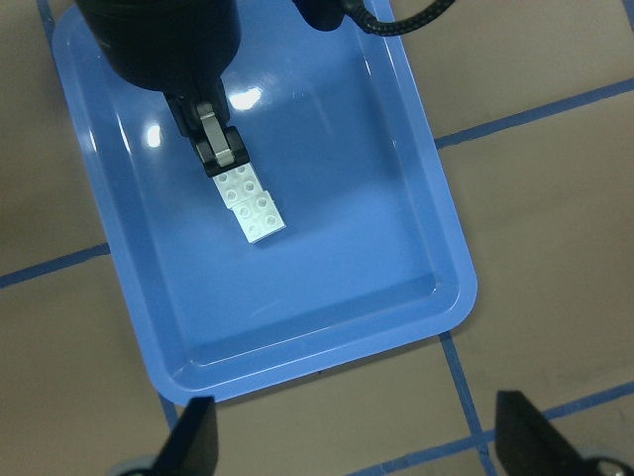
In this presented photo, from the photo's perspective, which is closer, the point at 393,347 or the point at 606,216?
the point at 393,347

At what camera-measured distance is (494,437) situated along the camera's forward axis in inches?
14.96

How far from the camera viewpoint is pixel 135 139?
1.277ft

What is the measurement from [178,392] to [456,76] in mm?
339

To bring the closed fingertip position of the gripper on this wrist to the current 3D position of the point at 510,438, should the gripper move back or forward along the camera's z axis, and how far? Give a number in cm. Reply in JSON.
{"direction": "back", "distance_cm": 2.6}

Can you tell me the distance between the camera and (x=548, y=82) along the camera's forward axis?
385 mm

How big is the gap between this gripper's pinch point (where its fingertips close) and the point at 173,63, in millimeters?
176

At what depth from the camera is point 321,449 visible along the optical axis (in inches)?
15.04

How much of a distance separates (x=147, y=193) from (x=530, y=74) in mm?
337

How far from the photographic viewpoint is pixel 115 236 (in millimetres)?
360

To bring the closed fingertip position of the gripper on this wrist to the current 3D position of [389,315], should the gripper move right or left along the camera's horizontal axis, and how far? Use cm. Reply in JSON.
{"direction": "right", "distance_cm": 4.5}

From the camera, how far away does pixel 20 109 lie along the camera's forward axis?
0.39 meters

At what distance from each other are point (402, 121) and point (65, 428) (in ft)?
1.24

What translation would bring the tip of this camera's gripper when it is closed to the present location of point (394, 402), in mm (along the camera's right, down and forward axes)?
(51, 78, 222)

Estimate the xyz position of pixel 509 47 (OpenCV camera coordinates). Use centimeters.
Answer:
(16.0, -16.0, 38.6)

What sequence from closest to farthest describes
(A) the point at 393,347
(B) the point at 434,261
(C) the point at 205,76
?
(C) the point at 205,76 → (A) the point at 393,347 → (B) the point at 434,261

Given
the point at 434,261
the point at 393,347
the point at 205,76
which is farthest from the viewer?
the point at 434,261

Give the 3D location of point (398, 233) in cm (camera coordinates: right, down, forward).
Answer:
(6.6, -0.4, 38.4)

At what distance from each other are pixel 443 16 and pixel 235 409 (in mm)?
372

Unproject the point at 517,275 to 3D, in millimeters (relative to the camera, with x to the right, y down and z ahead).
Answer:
(165, 31, 383)

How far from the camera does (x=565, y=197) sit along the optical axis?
383mm

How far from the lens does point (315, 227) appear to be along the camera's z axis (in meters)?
0.39

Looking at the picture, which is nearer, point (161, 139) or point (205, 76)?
point (205, 76)

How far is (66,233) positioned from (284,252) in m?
0.18

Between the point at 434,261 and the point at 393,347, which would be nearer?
the point at 393,347

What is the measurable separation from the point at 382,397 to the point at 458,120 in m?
0.24

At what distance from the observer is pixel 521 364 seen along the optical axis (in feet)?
1.25
